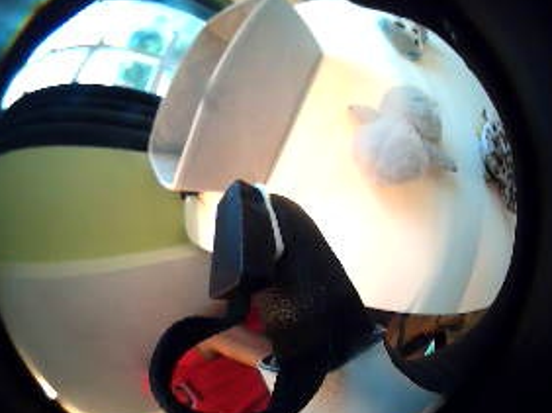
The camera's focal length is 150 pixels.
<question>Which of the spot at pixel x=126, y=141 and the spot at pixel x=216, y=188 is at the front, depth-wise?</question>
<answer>The spot at pixel x=216, y=188.</answer>
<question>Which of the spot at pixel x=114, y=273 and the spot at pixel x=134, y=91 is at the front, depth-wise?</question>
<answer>The spot at pixel x=114, y=273.</answer>
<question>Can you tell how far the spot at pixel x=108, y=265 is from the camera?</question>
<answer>Roughly 216 millimetres.</answer>
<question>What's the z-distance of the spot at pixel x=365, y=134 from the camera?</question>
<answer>Roughly 200 millimetres.</answer>
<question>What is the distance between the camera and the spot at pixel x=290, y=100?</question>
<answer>Roughly 213 millimetres.</answer>
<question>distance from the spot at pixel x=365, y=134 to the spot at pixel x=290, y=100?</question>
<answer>Roughly 124 millimetres.</answer>
